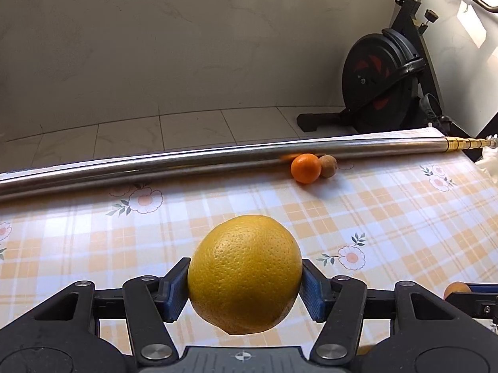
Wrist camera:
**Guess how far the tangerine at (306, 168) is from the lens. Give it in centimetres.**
About 34.8cm.

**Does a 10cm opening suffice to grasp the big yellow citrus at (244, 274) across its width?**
yes

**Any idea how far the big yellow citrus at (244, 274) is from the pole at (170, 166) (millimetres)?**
That's roughly 249mm.

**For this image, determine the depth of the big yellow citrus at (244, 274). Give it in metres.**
About 0.107m.

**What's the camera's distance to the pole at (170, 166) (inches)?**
That's 13.1in.

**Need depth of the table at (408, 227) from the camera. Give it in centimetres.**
That's 32.6cm.

